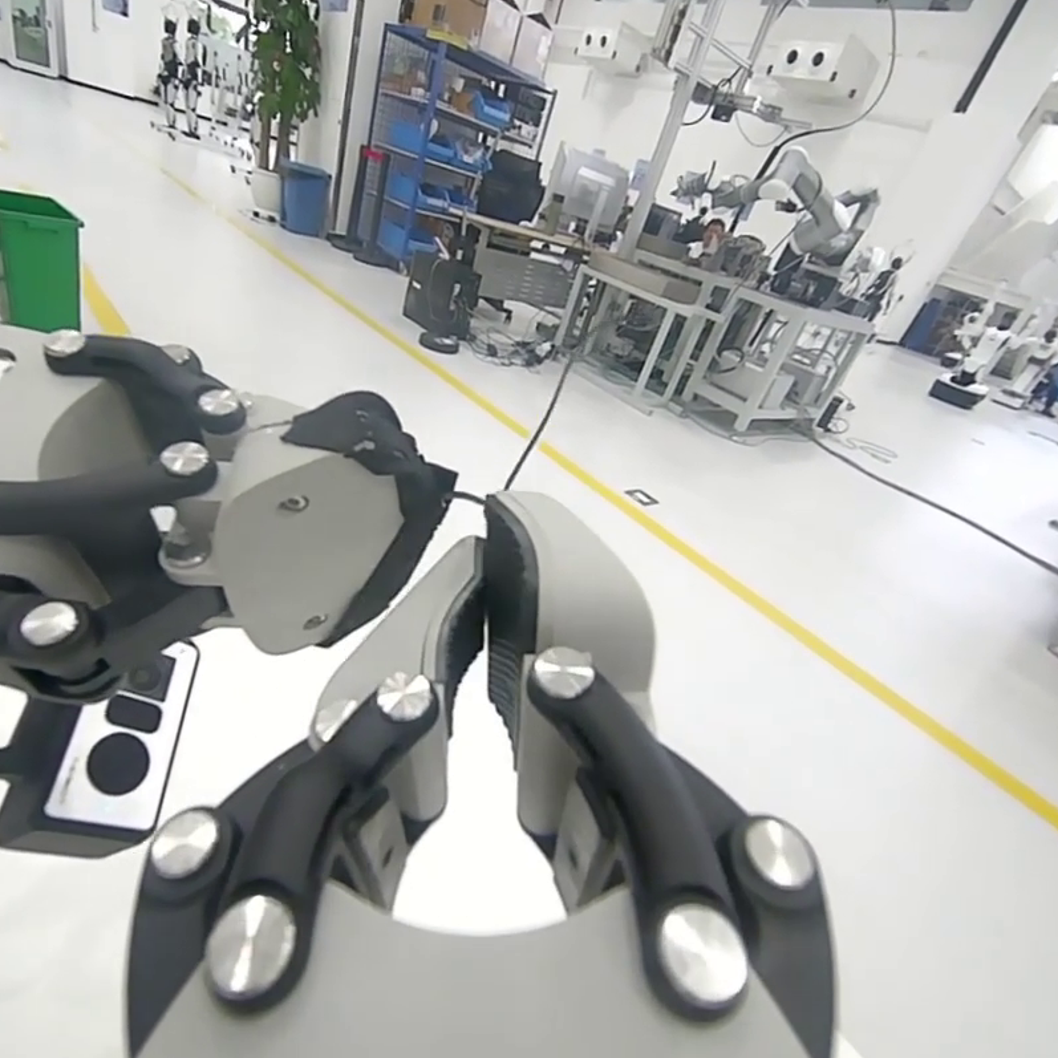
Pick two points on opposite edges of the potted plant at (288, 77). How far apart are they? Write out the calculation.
Real size ≈ 49.7 cm
Edge pixels: (254, 79), (319, 77)
Apparent size = √((319 - 254)² + (79 - 77)²) = 65 px
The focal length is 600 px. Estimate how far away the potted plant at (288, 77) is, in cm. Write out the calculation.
Distance = focal length × real size / apparent size = 600 × 49.7 / 65 = 458.8 cm
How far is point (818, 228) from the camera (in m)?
3.18
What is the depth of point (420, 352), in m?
3.34
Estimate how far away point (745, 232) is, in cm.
381.3
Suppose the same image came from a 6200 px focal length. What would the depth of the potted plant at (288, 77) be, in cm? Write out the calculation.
Distance = focal length × real size / apparent size = 6200 × 49.7 / 65 = 4740.6 cm
